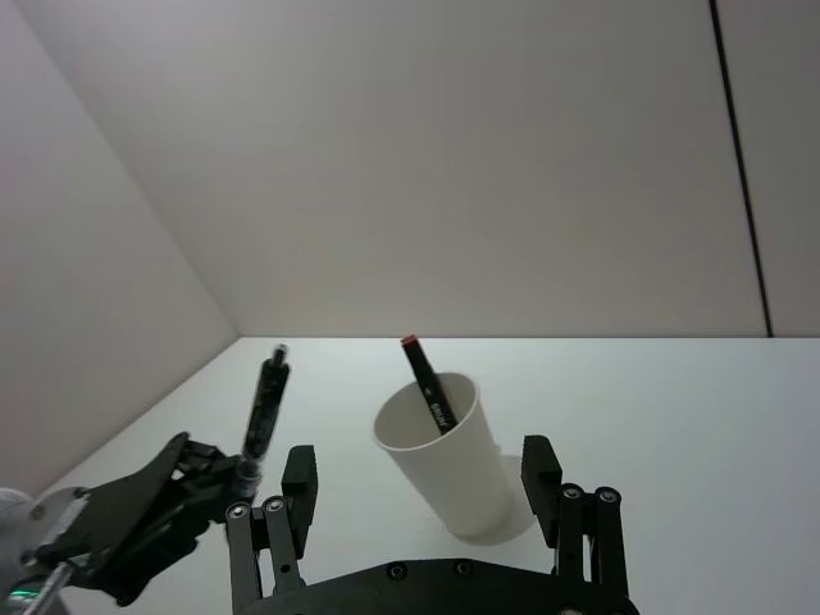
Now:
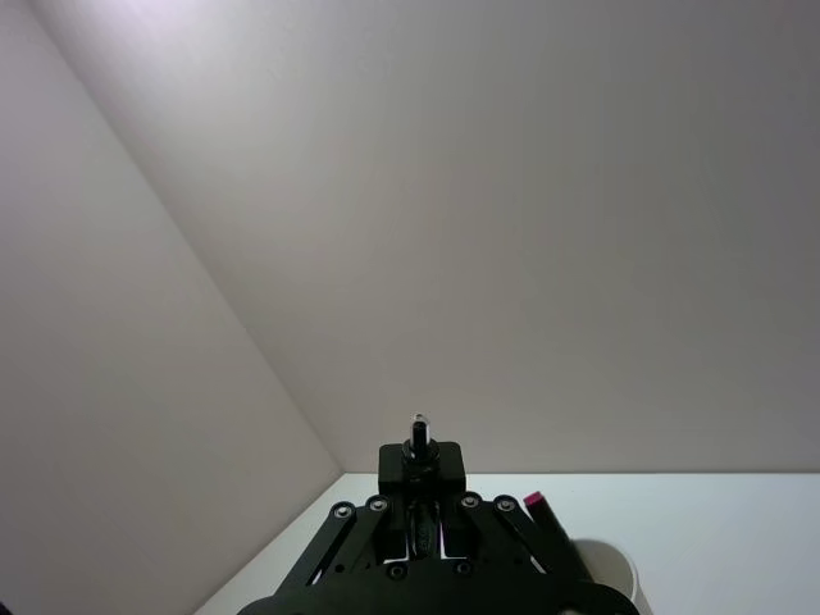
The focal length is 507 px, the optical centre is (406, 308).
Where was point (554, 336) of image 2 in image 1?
[443, 214]
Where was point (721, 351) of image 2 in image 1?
[575, 236]
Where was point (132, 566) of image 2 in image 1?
[21, 415]
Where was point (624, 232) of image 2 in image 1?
[511, 121]
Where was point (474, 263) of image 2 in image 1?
[377, 137]
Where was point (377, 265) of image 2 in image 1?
[282, 131]
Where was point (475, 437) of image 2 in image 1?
[367, 305]
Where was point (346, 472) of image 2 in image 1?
[243, 336]
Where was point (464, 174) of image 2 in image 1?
[374, 45]
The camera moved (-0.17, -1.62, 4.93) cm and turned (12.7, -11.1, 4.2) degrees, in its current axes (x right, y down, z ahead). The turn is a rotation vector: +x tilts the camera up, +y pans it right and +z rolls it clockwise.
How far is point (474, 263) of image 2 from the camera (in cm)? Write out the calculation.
In image 1: (377, 137)
Lens distortion: small
With the camera's turn undone = (377, 137) rotated by (-12.7, 11.1, -4.2) degrees = (467, 254)
Shift in y = 254 - 263 = -9 px, too small to triangulate
Estimated depth ≈ 54.8 cm
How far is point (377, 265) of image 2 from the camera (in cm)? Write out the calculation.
In image 1: (282, 131)
Lens distortion: small
With the camera's turn undone = (282, 131) rotated by (-12.7, 11.1, -4.2) degrees = (379, 258)
Shift in y = 258 - 265 = -7 px, too small to triangulate
Estimated depth ≈ 65.4 cm
